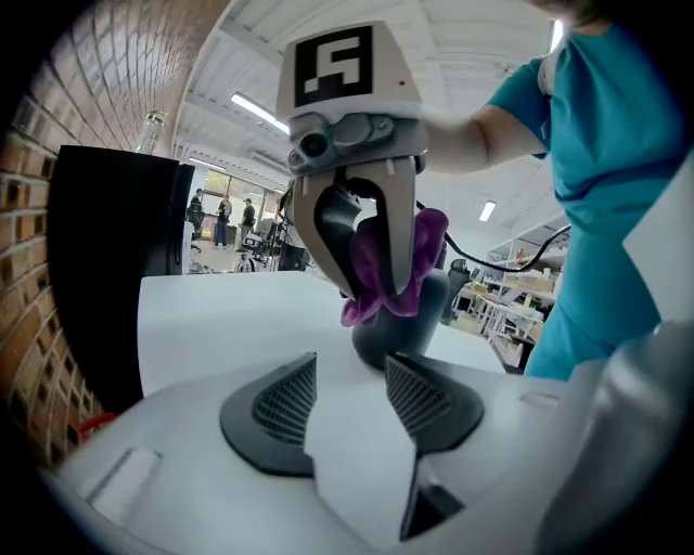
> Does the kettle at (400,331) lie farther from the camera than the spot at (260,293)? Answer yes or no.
no
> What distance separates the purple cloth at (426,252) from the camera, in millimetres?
Looks like 120 mm.
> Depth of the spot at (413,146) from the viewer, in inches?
Somewhere near 3.9 in.
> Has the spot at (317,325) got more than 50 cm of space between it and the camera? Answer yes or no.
no
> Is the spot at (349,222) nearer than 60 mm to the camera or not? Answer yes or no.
no
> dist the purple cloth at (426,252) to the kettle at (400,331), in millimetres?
roughly 140 mm
